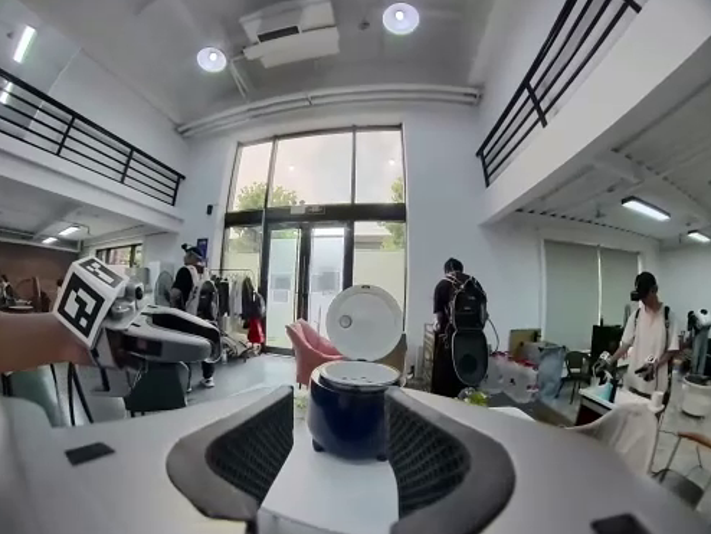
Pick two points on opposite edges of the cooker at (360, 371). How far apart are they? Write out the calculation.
True size ≈ 23.2 cm
Edge pixels: (321, 365), (398, 378)
Apparent size = √((398 − 321)² + (378 − 365)²) = 78 px
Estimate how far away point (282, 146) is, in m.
4.153
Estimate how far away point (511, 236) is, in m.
2.937
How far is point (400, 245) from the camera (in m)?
3.585
